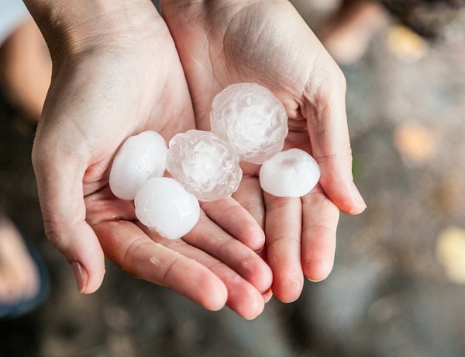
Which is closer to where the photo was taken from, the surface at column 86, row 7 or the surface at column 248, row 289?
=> The surface at column 248, row 289
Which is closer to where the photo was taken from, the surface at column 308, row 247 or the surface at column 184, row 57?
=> The surface at column 308, row 247
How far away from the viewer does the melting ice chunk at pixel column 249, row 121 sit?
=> Around 37.9 cm
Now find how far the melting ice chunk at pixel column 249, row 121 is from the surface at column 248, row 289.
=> Around 9.5 cm
